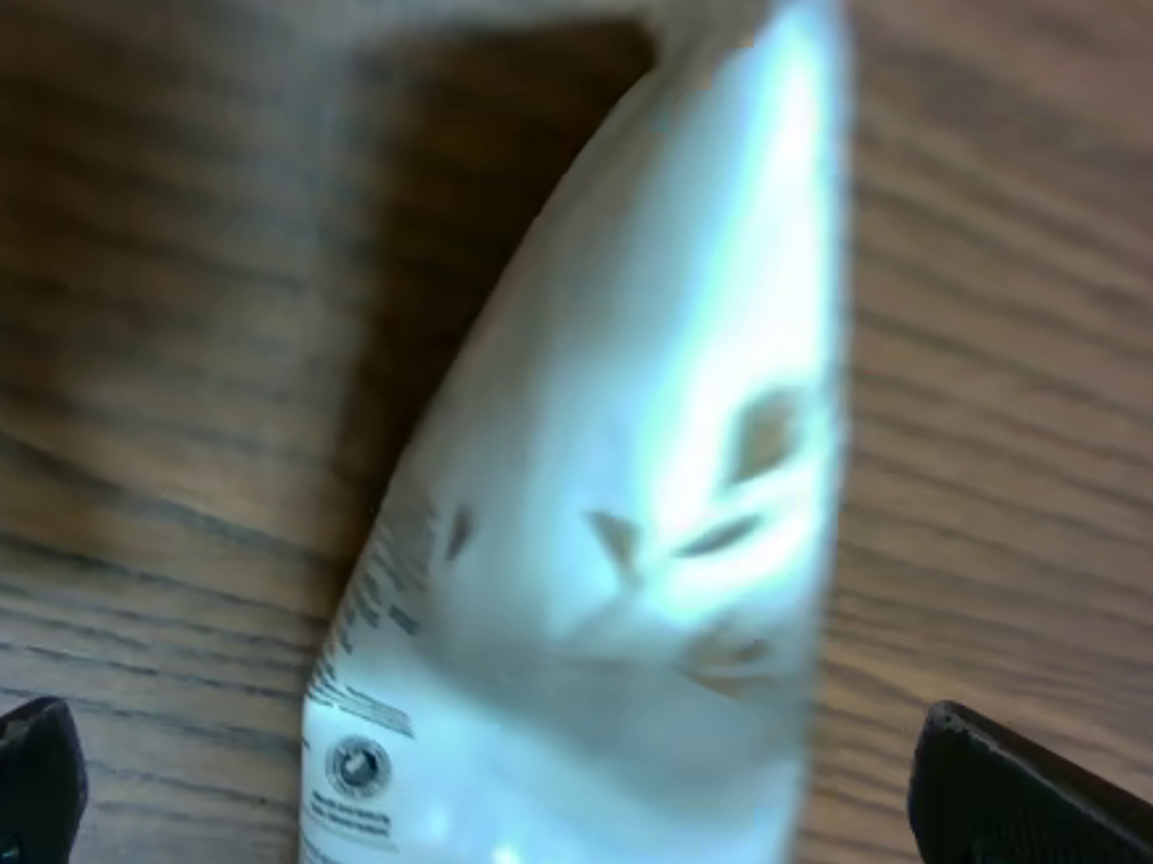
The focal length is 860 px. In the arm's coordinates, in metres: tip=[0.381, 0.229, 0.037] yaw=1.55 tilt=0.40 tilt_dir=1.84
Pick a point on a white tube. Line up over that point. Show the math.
White tube: at (596, 598)
Where the gripper would land: (460, 699)
Offset right in the image ≈ 0.014 m
Offset up in the image ≈ 0.014 m
Image right, in the arm's axes = (cos(yaw), sin(yaw)) = (cos(1.55), sin(1.55)) = (0.021, 1.000)
Image up, in the arm's axes = (-sin(yaw), cos(yaw)) = (-1.000, 0.021)
Move = offset right · image right + offset up · image up = 0.014 · (0.021, 1.000) + 0.014 · (-1.000, 0.021) = (-0.014, 0.014) m
Target = tip + move = (0.381, 0.229) + (-0.014, 0.014) = (0.367, 0.243) m
Distance to move = √((-0.014)² + 0.014²) = 0.01980 m
Lined up already (within 0.02 m)? 0.01980 < 0.02, so yes
